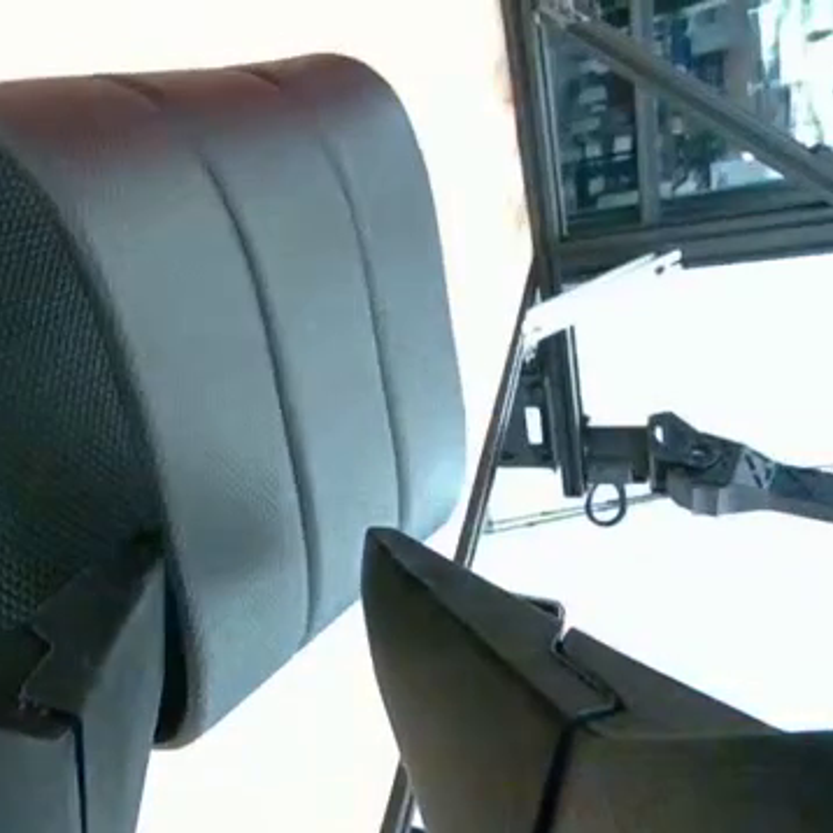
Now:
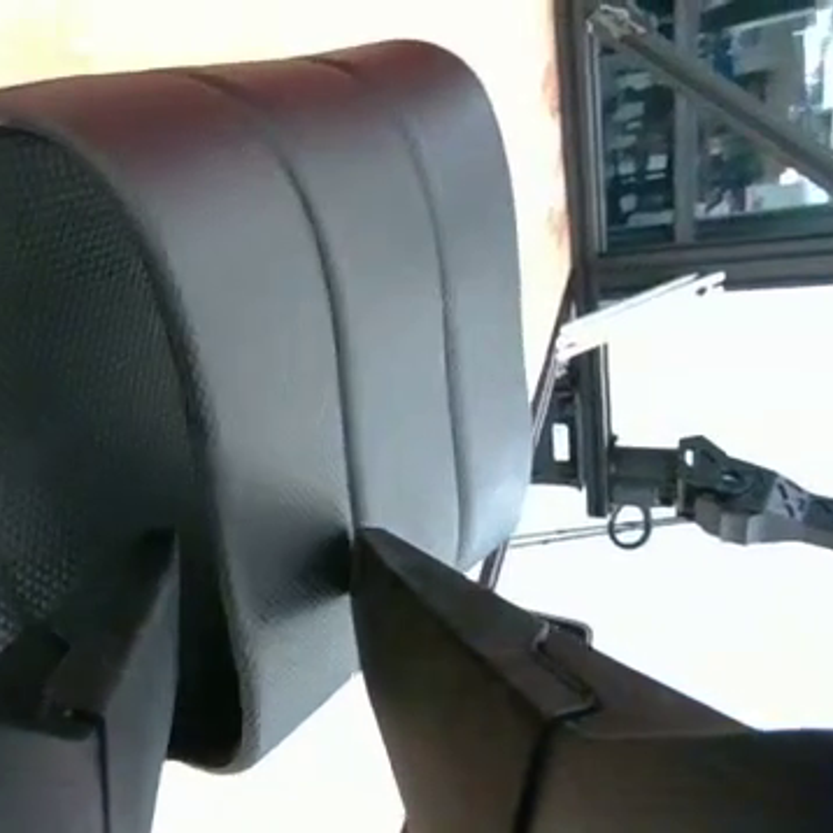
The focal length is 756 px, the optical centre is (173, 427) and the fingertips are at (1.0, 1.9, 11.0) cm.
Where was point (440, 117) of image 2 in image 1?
[358, 125]
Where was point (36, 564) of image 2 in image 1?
out of view
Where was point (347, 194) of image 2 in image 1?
[272, 197]
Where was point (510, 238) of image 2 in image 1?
[433, 239]
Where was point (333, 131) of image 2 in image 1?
[254, 137]
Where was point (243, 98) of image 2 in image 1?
[165, 104]
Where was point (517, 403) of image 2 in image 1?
[440, 392]
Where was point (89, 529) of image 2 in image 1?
[38, 527]
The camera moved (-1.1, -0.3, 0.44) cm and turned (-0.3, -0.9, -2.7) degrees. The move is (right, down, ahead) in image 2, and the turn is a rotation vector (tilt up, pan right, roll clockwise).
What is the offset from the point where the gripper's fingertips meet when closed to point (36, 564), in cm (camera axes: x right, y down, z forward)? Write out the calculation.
Match in image 1: out of view, so can't triangulate
Estimated depth ≈ 11.5 cm
Right of the camera = (x − centre x) × depth / focal length = (36 − 173) × 11.5 / 756 = -2.1 cm
Down from the camera = (y − centre y) × depth / focal length = (564 − 427) × 11.5 / 756 = 2.1 cm
From the fingertips = (right, down, depth) − fingertips = (-2.1, 2.1, 11.5) − (1.0, 1.9, 11.0) = (-3.1, 0.2, 0.5) cm
If I closed now, would that point be between the fingertips? maybe
